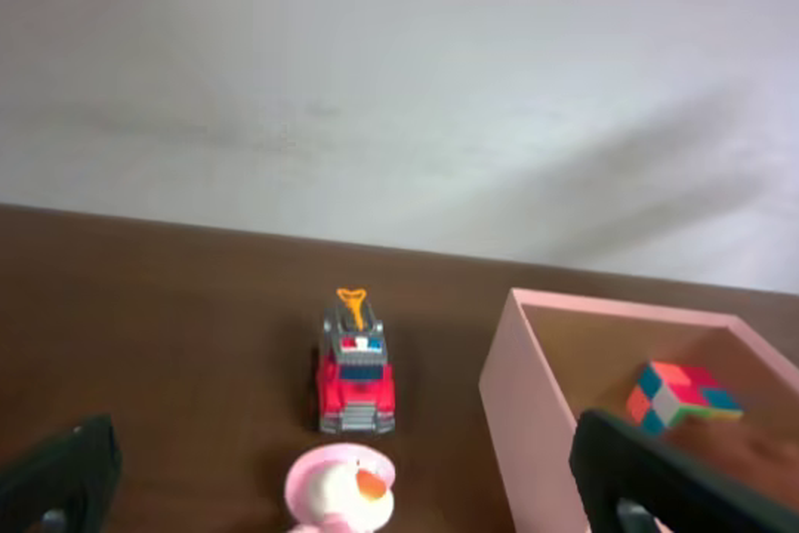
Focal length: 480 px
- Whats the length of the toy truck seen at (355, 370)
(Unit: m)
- 0.109 m
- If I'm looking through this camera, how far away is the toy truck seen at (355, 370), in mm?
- 337 mm
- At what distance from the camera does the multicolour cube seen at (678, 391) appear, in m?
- 0.369 m
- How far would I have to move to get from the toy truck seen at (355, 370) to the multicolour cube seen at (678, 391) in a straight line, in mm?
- 254 mm
